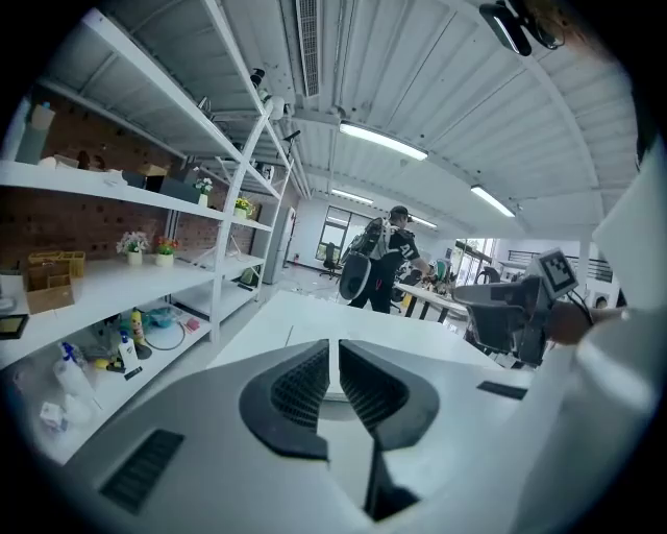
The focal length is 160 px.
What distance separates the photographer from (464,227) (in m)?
3.995

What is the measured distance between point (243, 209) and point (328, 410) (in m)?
1.458

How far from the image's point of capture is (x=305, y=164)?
11.671 feet

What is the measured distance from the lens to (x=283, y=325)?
37.7 cm

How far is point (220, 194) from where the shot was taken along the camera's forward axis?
1.554 meters

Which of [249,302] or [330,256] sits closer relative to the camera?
[249,302]

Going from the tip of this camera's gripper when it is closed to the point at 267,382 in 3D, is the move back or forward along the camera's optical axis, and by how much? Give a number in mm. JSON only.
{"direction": "back", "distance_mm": 47}

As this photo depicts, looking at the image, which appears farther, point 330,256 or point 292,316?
point 330,256

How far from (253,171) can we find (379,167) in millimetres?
2751

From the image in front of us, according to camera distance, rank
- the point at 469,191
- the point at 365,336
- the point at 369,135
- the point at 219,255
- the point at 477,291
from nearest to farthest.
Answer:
the point at 477,291
the point at 365,336
the point at 219,255
the point at 369,135
the point at 469,191

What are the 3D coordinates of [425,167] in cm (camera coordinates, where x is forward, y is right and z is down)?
(237.2, 168.2, -180.3)

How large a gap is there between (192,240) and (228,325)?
3.175 feet

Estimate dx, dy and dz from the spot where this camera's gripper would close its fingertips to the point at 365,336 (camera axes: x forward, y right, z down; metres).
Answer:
(0.317, 0.082, 0.152)

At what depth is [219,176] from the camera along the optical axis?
4.383 feet

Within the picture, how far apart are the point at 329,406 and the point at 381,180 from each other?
4.124m

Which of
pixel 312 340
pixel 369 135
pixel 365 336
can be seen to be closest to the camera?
pixel 312 340

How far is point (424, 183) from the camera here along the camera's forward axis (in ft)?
9.460

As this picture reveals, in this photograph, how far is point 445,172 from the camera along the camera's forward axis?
1979 millimetres

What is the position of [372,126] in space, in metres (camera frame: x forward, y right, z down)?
(1.832, 0.566, -2.042)

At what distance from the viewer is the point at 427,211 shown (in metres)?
3.903

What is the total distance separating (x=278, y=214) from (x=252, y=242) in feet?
2.401

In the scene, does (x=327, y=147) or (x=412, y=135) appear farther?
(x=327, y=147)

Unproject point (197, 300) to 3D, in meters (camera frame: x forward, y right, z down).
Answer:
(1.187, -1.283, 0.334)

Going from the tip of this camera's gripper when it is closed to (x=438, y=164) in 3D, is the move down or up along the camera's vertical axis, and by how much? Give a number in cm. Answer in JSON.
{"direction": "up", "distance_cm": 160.9}

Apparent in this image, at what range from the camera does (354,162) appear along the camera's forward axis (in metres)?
2.974

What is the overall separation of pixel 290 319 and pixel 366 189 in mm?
4064

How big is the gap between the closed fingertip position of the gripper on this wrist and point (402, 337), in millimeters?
452
